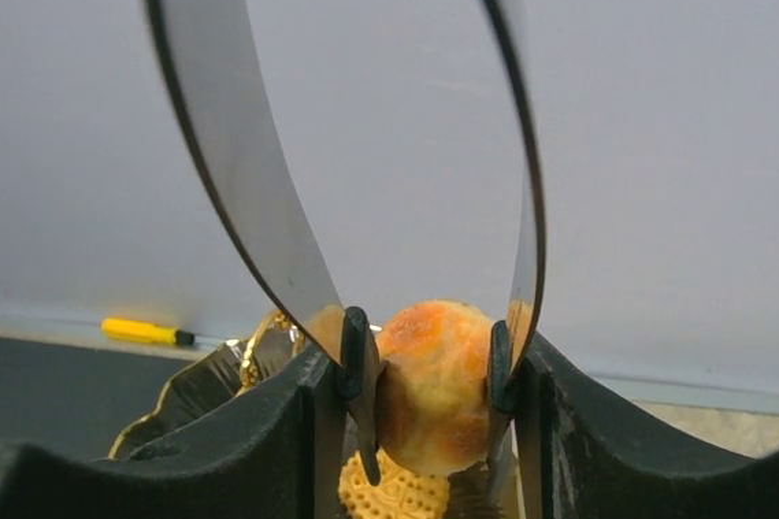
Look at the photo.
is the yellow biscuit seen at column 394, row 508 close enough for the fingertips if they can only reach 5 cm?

no

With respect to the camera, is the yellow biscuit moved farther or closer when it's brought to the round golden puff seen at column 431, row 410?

closer

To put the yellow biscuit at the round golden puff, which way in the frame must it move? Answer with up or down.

up

